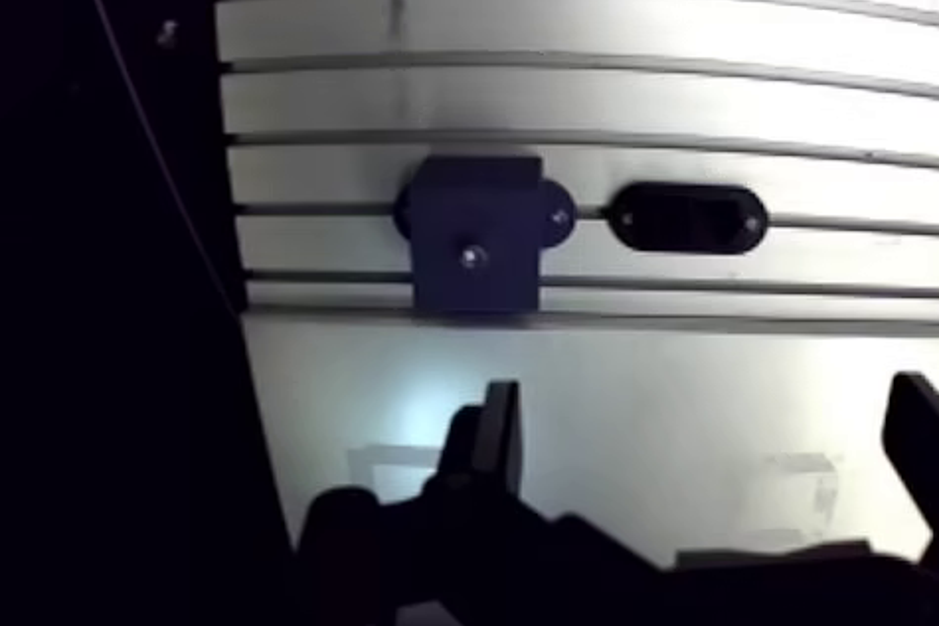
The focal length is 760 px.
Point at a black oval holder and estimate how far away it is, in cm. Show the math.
Pixel: (688, 218)
Endpoints: (601, 214), (769, 221)
Size in pixels = sqrt((769 - 601)**2 + (221 - 214)**2) = 168 px
Real size ~ 11.0 cm
Distance from the camera = focal length * real size / size in pixels = 760 * 11.0 / 168 = 49.8 cm
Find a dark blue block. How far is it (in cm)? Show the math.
Pixel: (473, 237)
Endpoints: (476, 158), (476, 313)
Size in pixels = 313 - 158 = 155 px
Real size ~ 9.4 cm
Distance from the camera = focal length * real size / size in pixels = 760 * 9.4 / 155 = 46.1 cm
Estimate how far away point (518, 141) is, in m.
0.476
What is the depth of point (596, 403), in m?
0.548
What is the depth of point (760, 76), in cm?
45.8
